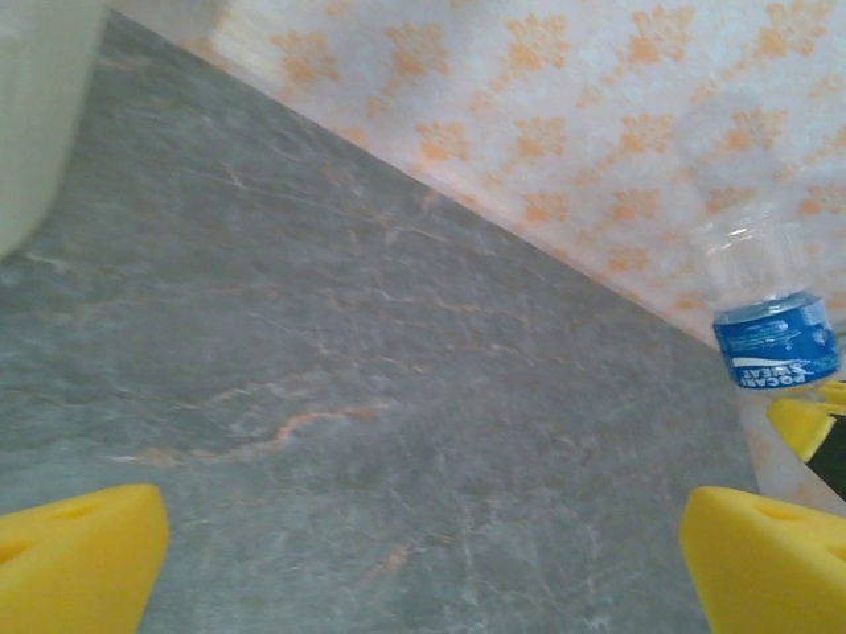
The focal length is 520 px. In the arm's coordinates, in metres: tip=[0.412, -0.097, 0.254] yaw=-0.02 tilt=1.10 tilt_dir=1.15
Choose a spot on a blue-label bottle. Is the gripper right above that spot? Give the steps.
Blue-label bottle: at (773, 337)
Where the gripper would land: (141, 574)
Gap right in the image ≈ 0.288 m
Gap up in the image ≈ 0.133 m
Image right, in the arm's axes = (cos(yaw), sin(yaw)) = (cos(-0.02), sin(-0.02)) = (1.000, -0.020)
Image up, in the arm's axes = (-sin(yaw), cos(yaw)) = (0.020, 1.000)
Move = gap right × image right + gap up × image up = 0.288 × (1.000, -0.020) + 0.133 × (0.020, 1.000) = (0.291, 0.127) m
New position = tip + move = (0.412, -0.097) + (0.291, 0.127) = (0.703, 0.030) m
Length of the move = √(0.291² + 0.127²) = 0.318 m
Lined up (within 0.02 m)? 0.318 ≥ 0.02, so no
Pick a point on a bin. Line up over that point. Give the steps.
Bin: at (33, 106)
Where the gripper would land: (141, 574)
Gap right in the image ≈ -0.125 m
Gap up in the image ≈ 0.253 m
Image right, in the arm's axes = (cos(yaw), sin(yaw)) = (cos(-0.02), sin(-0.02)) = (1.000, -0.020)
Image up, in the arm's axes = (-sin(yaw), cos(yaw)) = (0.020, 1.000)
Move = gap right × image right + gap up × image up = -0.125 × (1.000, -0.020) + 0.253 × (0.020, 1.000) = (-0.120, 0.256) m
New position = tip + move = (0.412, -0.097) + (-0.120, 0.256) = (0.292, 0.159) m
Length of the move = √((-0.120)² + 0.256²) = 0.283 m
Lined up to begin with (within 0.02 m)? 0.283 ≥ 0.02, so no
